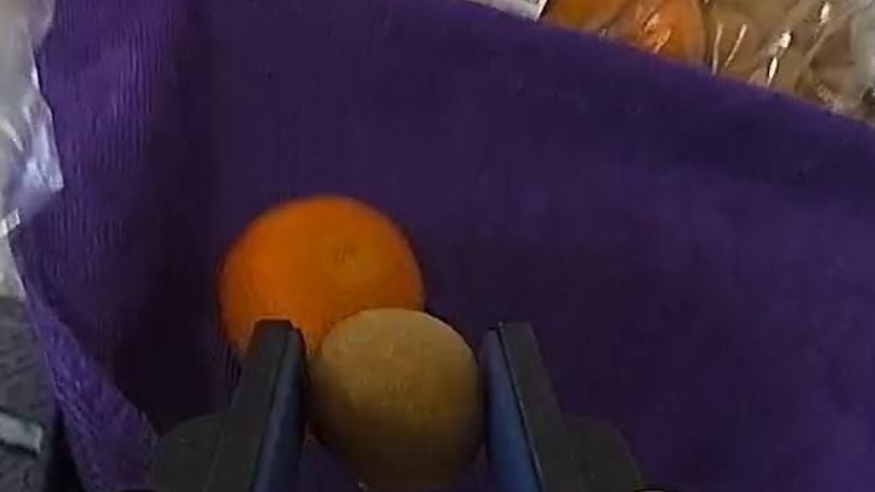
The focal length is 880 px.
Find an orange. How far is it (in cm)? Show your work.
Location: (319, 268)
Endpoints: (219, 308), (405, 234)
Apparent span = sqrt((405 - 219)^2 + (308 - 234)^2) = 200 px
Actual span: about 3.8 cm
Depth = focal length * actual span / apparent span = 880 * 3.8 / 200 = 16.7 cm
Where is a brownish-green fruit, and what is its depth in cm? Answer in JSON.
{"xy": [396, 396], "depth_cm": 10.8}
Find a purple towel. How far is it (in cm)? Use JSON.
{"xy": [691, 218], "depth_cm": 23.9}
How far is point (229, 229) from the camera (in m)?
0.183
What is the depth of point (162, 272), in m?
0.155
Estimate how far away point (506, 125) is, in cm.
22.2
